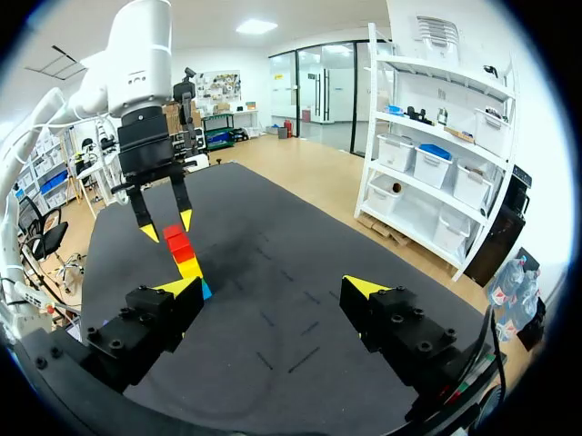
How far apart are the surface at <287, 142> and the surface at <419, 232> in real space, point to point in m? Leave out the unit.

3.3

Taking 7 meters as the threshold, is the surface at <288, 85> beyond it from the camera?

no

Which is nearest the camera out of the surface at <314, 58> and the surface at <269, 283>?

surface at <269, 283>

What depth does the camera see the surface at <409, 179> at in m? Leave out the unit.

1.1

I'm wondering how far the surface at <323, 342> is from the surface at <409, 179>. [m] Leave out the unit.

1.3

